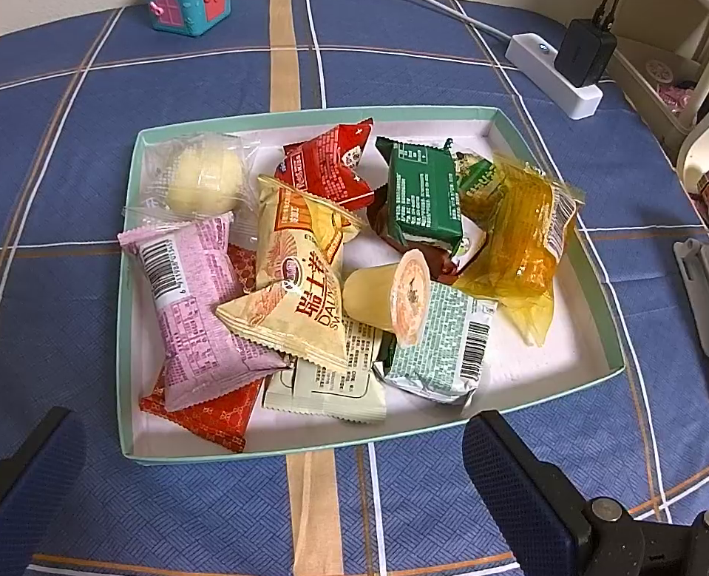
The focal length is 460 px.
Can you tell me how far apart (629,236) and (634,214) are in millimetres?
32

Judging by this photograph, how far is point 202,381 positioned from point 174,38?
0.395 meters

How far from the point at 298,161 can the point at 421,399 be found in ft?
0.532

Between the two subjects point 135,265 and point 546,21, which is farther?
point 546,21

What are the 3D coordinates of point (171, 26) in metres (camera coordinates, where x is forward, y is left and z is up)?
(0.405, 0.187, 0.287)

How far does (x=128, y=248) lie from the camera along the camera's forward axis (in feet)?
0.759

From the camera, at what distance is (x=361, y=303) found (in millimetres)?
229

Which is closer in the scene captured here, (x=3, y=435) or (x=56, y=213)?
(x=3, y=435)

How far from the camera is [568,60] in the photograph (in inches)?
15.31

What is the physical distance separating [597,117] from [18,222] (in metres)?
0.566

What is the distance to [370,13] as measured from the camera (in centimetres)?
46.6

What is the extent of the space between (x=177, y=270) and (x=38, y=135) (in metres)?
0.253

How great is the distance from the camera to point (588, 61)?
37.1 cm

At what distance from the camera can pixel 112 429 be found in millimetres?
216

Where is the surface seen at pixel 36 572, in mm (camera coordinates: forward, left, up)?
(164, 162, -159)

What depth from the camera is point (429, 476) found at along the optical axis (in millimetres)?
231

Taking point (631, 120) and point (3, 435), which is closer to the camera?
point (3, 435)

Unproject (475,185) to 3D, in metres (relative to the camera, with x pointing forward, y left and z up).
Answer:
(0.308, -0.087, 0.071)

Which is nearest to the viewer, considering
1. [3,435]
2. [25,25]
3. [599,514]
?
[599,514]

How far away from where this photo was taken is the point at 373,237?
30.0cm

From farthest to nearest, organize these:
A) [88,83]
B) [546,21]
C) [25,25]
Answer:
1. [546,21]
2. [25,25]
3. [88,83]

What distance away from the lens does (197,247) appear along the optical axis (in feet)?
0.726

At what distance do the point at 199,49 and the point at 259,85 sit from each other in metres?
0.095
